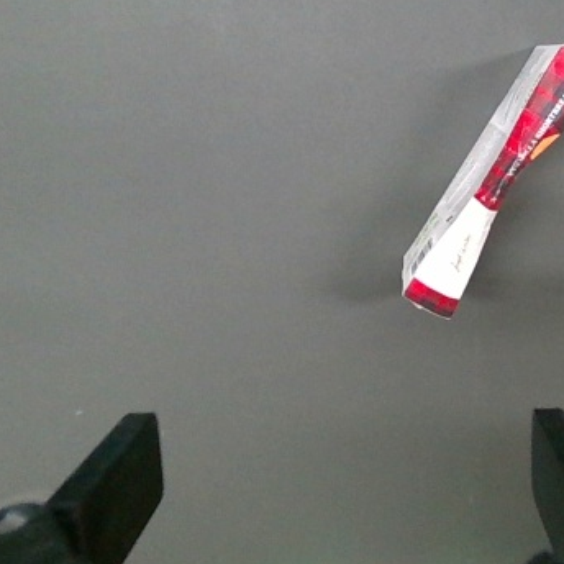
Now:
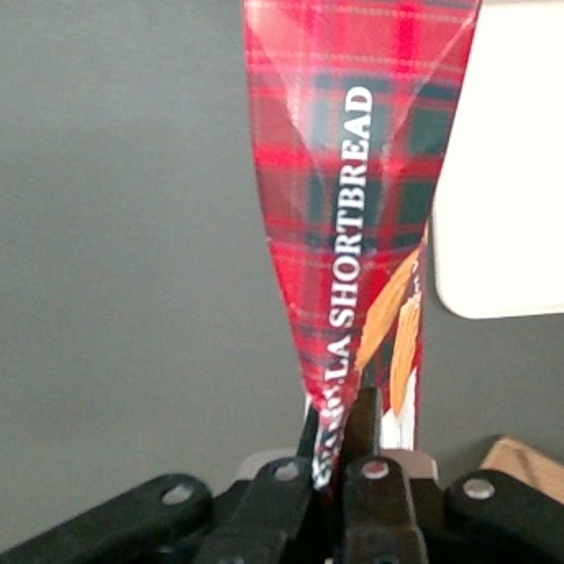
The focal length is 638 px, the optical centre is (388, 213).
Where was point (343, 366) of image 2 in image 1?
moved
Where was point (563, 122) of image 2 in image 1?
out of view
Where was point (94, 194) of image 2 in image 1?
[442, 92]
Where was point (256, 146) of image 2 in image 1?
moved
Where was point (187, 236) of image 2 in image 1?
hidden
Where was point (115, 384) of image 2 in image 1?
hidden
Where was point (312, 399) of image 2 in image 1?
moved
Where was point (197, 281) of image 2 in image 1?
[540, 176]
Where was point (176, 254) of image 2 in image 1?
hidden
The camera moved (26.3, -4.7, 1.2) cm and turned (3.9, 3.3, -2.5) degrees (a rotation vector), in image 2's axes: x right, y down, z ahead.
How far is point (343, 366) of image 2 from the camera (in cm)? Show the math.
Same point in image 1: it moved, so can't triangulate
Estimated depth ~ 11.5 cm
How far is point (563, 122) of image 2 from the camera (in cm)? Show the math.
Same point in image 1: out of view, so can't triangulate
Estimated depth ~ 52.8 cm
